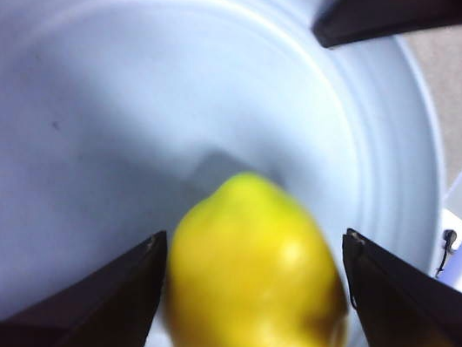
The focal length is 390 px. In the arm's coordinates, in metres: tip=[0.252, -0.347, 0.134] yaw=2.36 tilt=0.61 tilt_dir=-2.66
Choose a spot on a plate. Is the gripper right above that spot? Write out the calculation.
Plate: pixel (128, 102)
Where the gripper would land: (256, 243)
Gap right in the picture ~ -0.049 m
Gap up in the picture ~ 0.062 m
Picture right, in the arm's axes = (cos(yaw), sin(yaw)) = (cos(2.36), sin(2.36)) = (-0.710, 0.704)
Picture up, in the arm's axes = (-sin(yaw), cos(yaw)) = (-0.704, -0.710)
Move = gap right * picture right + gap up * picture up = -0.049 * (-0.710, 0.704) + 0.062 * (-0.704, -0.710) = (-0.009, -0.079) m
Target = tip + move = (0.252, -0.347) + (-0.009, -0.079) = (0.243, -0.426) m
Distance to move = sqrt((-0.009)**2 + (-0.079)**2) = 0.080 m
Lined up (within 0.02 m)? 0.080 >= 0.02, so no
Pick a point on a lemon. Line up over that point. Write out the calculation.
Lemon: pixel (254, 282)
Where the gripper would land: (256, 243)
Gap right in the picture ~ -0.005 m
Gap up in the picture ~ -0.011 m
Picture right, in the arm's axes = (cos(yaw), sin(yaw)) = (cos(2.36), sin(2.36)) = (-0.710, 0.704)
Picture up, in the arm's axes = (-sin(yaw), cos(yaw)) = (-0.704, -0.710)
Move = gap right * picture right + gap up * picture up = -0.005 * (-0.710, 0.704) + (-0.011) * (-0.704, -0.710) = (0.011, 0.004) m
Target = tip + move = (0.252, -0.347) + (0.011, 0.004) = (0.263, -0.343) m
Distance to move = sqrt(0.011**2 + 0.004**2) = 0.012 m
Lined up already (within 0.02 m)? 0.012 < 0.02, so yes
